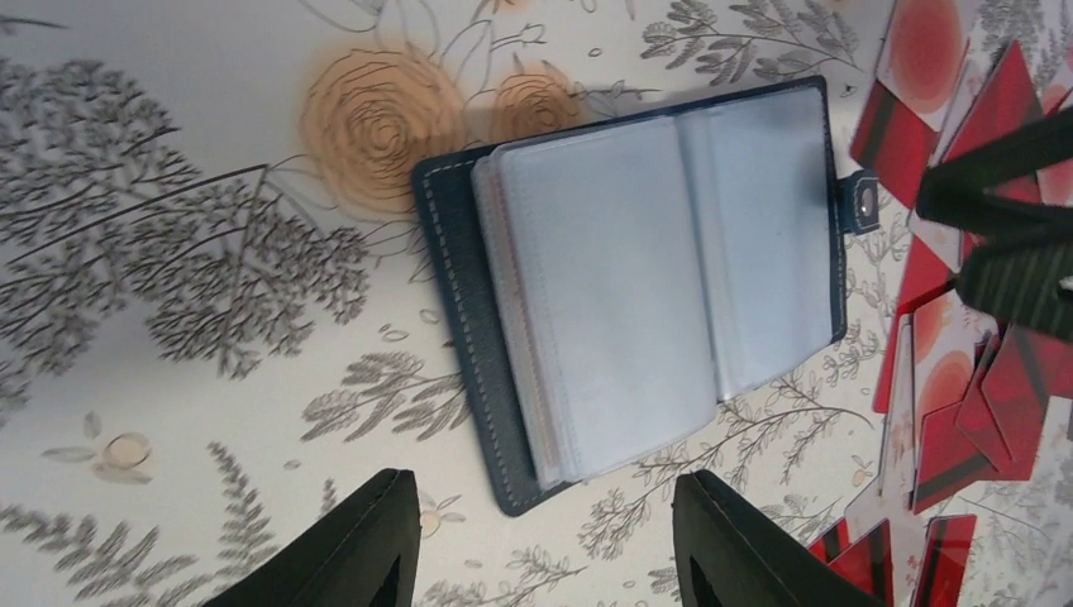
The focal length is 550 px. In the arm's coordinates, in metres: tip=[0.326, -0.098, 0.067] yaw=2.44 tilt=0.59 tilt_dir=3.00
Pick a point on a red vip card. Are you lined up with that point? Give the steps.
Red vip card: pixel (952, 530)
Where the gripper would land: (437, 405)
Gap right in the image: about 0.292 m
Gap up in the image: about -0.125 m
Image right, in the arm's axes = (cos(yaw), sin(yaw)) = (cos(2.44), sin(2.44)) = (-0.764, 0.645)
Image up, in the arm's axes = (-sin(yaw), cos(yaw)) = (-0.645, -0.764)
Move = gap right * image right + gap up * image up = 0.292 * (-0.764, 0.645) + (-0.125) * (-0.645, -0.764) = (-0.142, 0.284) m
Target = tip + move = (0.326, -0.098) + (-0.142, 0.284) = (0.184, 0.186) m
Length of the move = sqrt((-0.142)^2 + 0.284^2) = 0.318 m
Lined up (within 0.02 m)? 0.318 >= 0.02, so no
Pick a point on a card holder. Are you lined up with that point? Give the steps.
Card holder: pixel (486, 329)
Where the gripper would land: (437, 405)
Gap right in the image: about 0.012 m
Gap up in the image: about 0.021 m
Image right, in the arm's axes = (cos(yaw), sin(yaw)) = (cos(2.44), sin(2.44)) = (-0.764, 0.645)
Image up, in the arm's axes = (-sin(yaw), cos(yaw)) = (-0.645, -0.764)
Move = gap right * image right + gap up * image up = 0.012 * (-0.764, 0.645) + 0.021 * (-0.645, -0.764) = (-0.023, -0.008) m
Target = tip + move = (0.326, -0.098) + (-0.023, -0.008) = (0.303, -0.106) m
Length of the move = sqrt((-0.023)^2 + (-0.008)^2) = 0.024 m
Lined up (within 0.02 m)? 0.024 >= 0.02, so no
